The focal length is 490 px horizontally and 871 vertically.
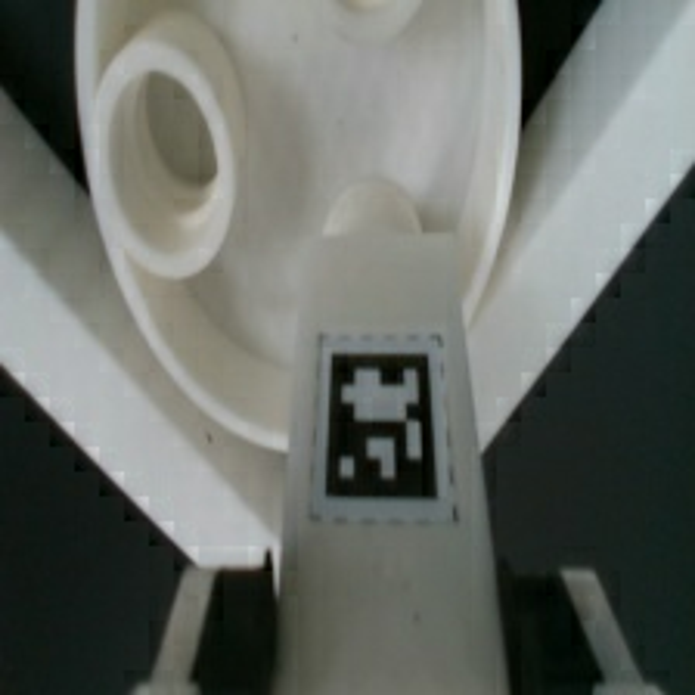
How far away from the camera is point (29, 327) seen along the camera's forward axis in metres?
0.125

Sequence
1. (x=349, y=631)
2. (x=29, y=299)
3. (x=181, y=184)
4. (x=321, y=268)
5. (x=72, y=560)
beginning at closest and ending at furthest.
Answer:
(x=349, y=631) < (x=321, y=268) < (x=29, y=299) < (x=181, y=184) < (x=72, y=560)

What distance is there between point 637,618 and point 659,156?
135 millimetres

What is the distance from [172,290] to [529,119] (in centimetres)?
10.9

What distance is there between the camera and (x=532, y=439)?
17.9cm

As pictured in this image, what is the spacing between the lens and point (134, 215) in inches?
5.14

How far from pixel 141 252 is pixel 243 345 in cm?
3.6

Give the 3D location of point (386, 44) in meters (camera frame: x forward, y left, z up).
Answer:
(0.133, -0.009, 0.045)

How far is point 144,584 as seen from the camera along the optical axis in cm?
19.2

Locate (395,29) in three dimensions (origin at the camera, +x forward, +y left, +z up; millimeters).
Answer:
(125, -11, 45)

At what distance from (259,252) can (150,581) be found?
0.094 meters

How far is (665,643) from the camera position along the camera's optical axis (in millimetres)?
212

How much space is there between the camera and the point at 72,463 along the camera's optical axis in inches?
6.89

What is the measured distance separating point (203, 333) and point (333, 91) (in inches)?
2.23

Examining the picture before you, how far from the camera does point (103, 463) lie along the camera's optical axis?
0.137 m

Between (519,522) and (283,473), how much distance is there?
0.307ft

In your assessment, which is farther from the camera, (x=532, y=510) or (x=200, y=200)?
(x=532, y=510)

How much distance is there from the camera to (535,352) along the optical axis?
0.435ft

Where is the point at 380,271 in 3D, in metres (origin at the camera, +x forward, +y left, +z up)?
(0.096, -0.005, 0.008)

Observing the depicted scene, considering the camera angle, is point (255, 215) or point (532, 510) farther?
point (532, 510)

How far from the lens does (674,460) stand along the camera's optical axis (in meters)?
0.183

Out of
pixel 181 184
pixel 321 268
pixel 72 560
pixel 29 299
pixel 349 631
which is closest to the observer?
pixel 349 631

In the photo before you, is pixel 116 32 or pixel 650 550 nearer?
pixel 116 32
